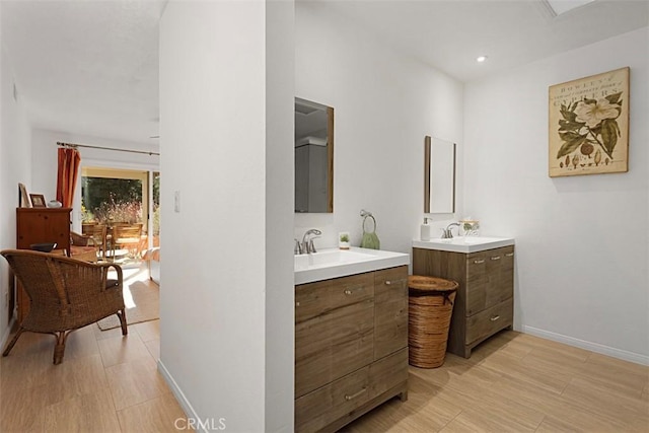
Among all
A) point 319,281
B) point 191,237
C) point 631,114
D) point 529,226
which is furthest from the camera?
point 529,226

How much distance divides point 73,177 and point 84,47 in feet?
11.6

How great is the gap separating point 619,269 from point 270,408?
295 centimetres

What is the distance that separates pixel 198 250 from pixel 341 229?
1.06m

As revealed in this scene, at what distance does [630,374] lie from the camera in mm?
2316

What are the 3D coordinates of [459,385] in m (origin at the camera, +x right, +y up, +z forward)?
(0.91, -1.13, 2.14)

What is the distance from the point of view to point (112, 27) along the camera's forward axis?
2307mm

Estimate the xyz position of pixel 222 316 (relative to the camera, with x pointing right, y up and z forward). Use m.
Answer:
(-0.46, -0.46, 1.45)

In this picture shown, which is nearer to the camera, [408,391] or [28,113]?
[408,391]

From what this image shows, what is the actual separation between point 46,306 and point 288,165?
2.54m

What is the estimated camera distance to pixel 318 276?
1.47 metres

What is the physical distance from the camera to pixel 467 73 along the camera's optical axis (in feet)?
10.8

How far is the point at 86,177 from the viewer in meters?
5.76

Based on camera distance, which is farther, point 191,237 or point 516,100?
point 516,100

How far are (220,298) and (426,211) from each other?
222 centimetres

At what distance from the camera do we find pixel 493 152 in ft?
10.9

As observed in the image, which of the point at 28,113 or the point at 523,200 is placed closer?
the point at 523,200

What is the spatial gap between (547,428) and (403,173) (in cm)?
197

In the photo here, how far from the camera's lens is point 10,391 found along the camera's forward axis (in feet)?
6.61

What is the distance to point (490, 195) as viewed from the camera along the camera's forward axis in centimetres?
335

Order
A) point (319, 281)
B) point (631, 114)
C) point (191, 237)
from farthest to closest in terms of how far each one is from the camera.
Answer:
point (631, 114) > point (191, 237) > point (319, 281)

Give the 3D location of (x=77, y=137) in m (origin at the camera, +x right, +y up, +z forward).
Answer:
(-4.24, 1.36, 5.48)

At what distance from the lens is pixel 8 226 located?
2.98 m
